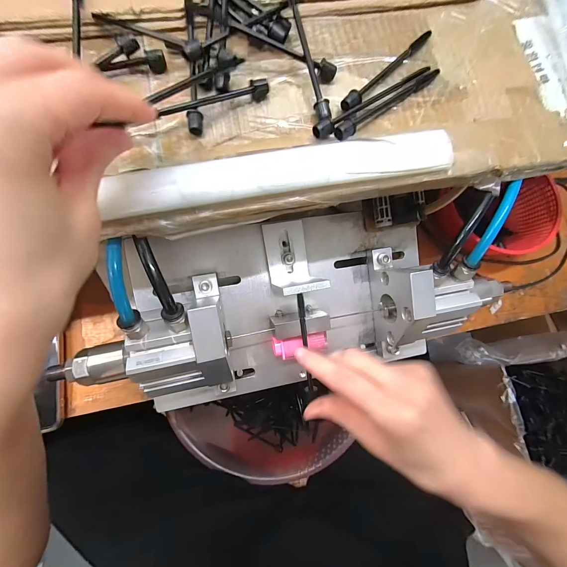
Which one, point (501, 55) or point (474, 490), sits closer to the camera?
point (474, 490)

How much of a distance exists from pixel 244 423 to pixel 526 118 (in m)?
0.558

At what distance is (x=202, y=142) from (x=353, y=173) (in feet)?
0.333

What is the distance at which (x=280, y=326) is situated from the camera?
0.238 m

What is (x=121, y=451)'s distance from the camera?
1.296 feet

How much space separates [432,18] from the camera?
8.62 inches

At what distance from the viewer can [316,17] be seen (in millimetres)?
210

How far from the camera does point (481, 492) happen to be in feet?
0.596

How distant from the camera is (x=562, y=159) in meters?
0.206

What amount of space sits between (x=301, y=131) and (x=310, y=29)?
8.7 cm

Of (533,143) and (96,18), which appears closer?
(96,18)

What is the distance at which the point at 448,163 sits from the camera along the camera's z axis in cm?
18.8

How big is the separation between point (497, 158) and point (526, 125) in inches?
1.72

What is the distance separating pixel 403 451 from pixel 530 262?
330 mm

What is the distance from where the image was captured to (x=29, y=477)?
6.39 inches

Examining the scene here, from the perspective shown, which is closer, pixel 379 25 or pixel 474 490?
pixel 474 490

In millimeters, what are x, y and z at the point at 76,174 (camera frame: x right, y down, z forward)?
(-89, -47, 119)

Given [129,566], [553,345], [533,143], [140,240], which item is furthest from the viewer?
[553,345]

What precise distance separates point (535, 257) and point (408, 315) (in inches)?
10.32

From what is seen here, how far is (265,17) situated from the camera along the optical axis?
0.193 meters

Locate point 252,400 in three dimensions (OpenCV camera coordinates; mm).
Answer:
(-59, 220, 524)

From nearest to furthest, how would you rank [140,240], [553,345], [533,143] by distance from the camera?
[140,240], [533,143], [553,345]

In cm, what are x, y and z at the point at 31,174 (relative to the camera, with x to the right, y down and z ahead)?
(-8.3, -3.6, 9.1)
